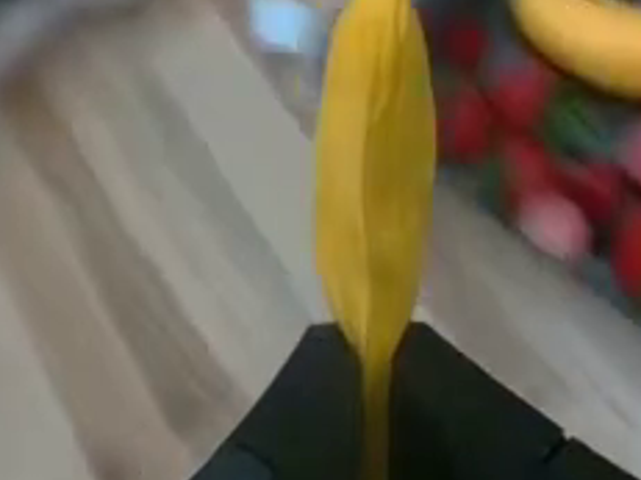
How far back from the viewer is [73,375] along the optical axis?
0.45 m

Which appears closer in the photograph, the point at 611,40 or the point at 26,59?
the point at 611,40

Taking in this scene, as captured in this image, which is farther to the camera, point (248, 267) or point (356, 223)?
point (248, 267)

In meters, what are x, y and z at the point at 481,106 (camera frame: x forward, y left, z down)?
(0.395, -0.070, -0.058)

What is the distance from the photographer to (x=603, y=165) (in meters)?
0.38

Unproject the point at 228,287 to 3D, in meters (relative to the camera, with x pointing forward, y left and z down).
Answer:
(0.434, 0.044, 0.022)

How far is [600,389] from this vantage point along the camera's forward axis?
37.8 cm

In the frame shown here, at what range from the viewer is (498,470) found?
69 mm

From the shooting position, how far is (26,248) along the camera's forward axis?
1.546 ft

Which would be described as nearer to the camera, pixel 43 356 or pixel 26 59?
pixel 43 356

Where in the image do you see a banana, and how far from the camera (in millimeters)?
(617, 29), 375 millimeters

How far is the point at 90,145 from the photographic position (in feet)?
1.56

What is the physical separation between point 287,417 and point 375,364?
17mm

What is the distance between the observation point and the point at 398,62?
97 mm

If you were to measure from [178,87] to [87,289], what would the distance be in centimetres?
11.5

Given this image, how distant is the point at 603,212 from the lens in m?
0.37

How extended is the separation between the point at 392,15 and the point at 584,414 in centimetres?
31.3
